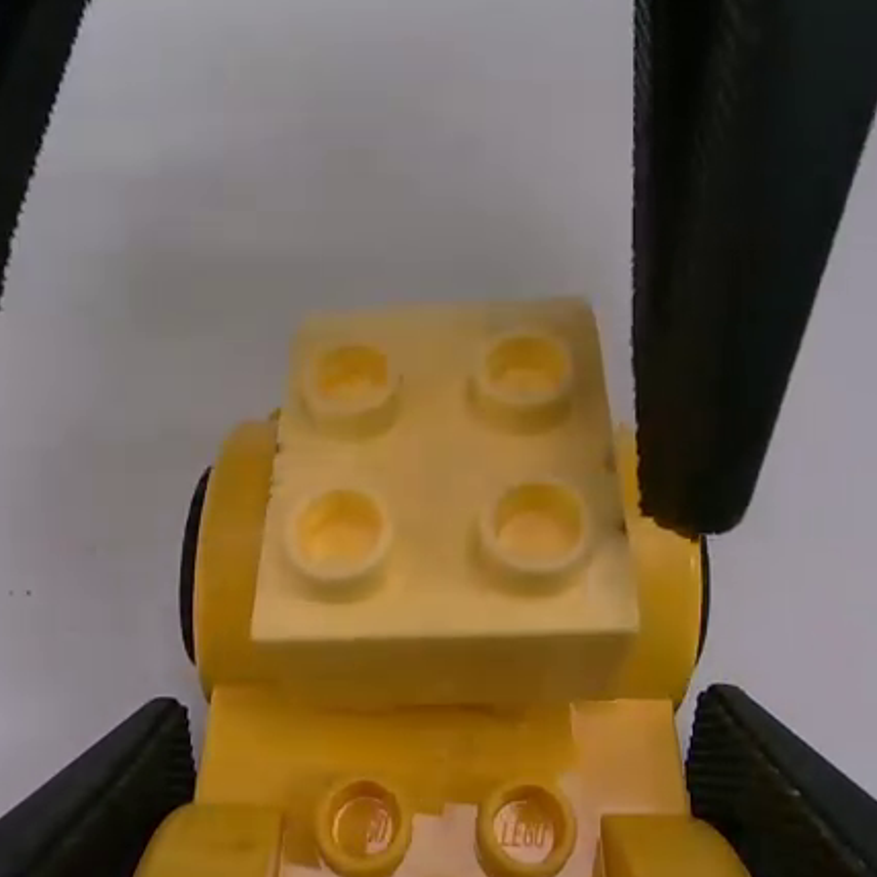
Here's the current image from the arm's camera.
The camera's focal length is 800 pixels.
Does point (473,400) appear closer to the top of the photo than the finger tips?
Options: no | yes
yes
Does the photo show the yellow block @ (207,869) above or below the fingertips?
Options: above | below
below
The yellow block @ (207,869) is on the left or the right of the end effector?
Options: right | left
left
